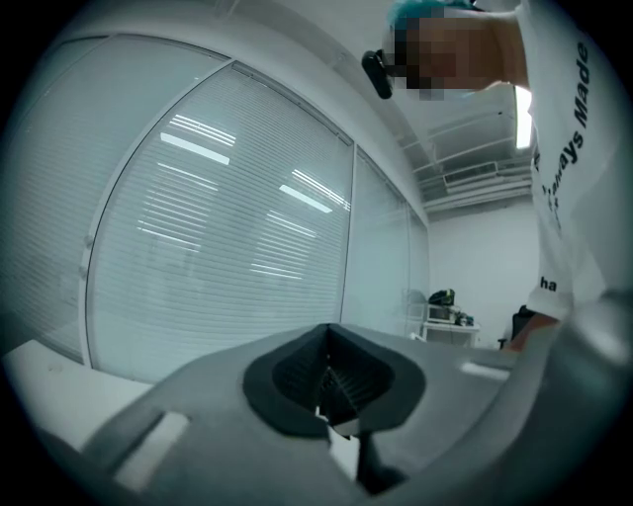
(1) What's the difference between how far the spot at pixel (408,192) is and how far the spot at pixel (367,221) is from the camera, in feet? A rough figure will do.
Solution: 3 feet
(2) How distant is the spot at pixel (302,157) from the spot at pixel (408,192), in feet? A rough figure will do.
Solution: 7 feet
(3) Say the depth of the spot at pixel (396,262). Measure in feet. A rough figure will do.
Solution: 6 feet
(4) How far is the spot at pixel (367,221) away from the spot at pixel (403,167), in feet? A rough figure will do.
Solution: 6 feet
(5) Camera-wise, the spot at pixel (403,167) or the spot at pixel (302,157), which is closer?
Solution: the spot at pixel (302,157)
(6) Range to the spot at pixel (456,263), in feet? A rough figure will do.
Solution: 9 feet
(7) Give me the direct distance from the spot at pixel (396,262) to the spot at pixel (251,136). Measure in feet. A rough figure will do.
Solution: 6 feet
